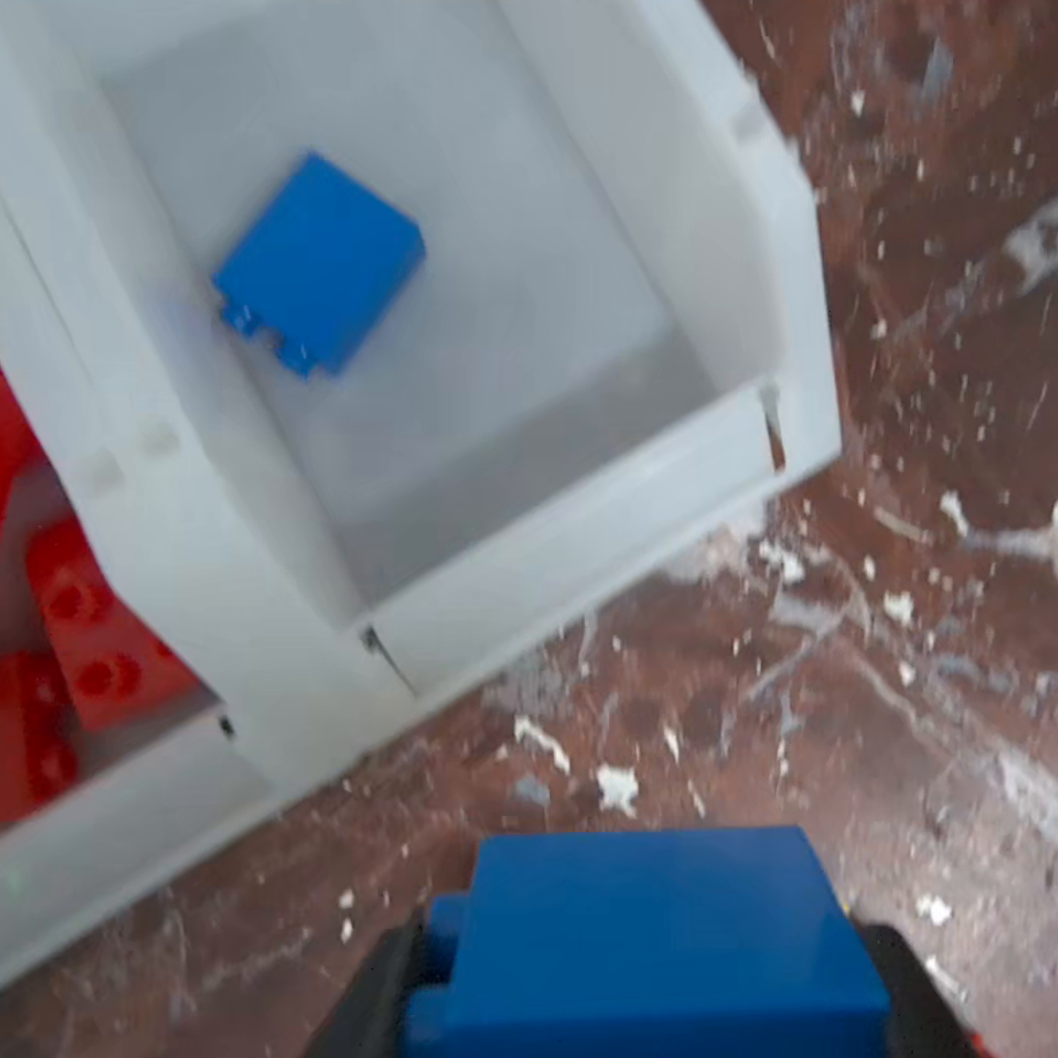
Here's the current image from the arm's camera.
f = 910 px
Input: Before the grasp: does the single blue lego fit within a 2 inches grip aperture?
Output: Yes.
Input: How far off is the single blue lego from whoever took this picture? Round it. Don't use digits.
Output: Eight inches.
